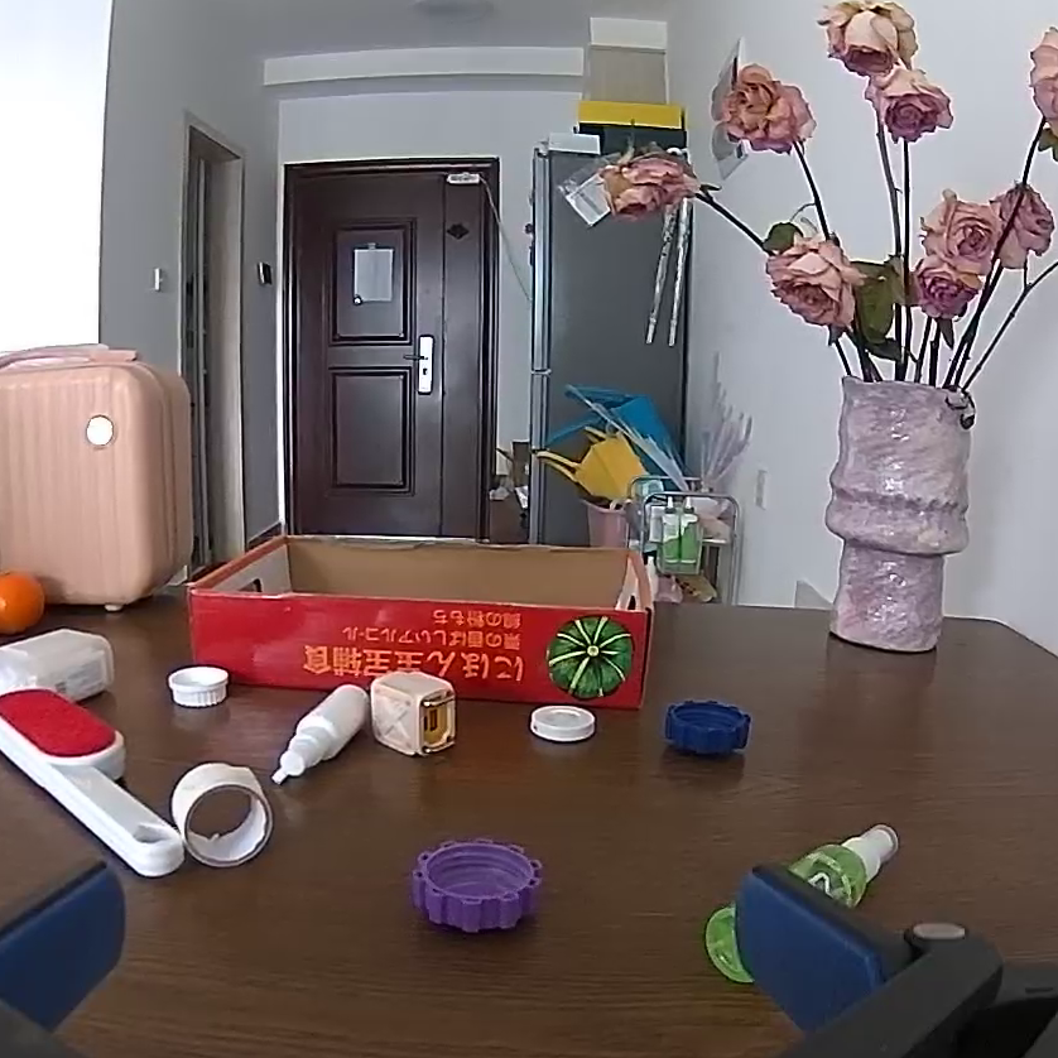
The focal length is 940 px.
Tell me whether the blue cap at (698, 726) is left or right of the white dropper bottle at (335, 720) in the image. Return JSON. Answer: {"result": "right"}
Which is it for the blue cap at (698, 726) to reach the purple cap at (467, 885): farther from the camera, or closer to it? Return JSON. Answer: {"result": "closer"}
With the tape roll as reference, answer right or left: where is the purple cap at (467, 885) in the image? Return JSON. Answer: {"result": "right"}
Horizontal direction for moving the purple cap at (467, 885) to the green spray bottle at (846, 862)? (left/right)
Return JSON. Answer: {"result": "right"}
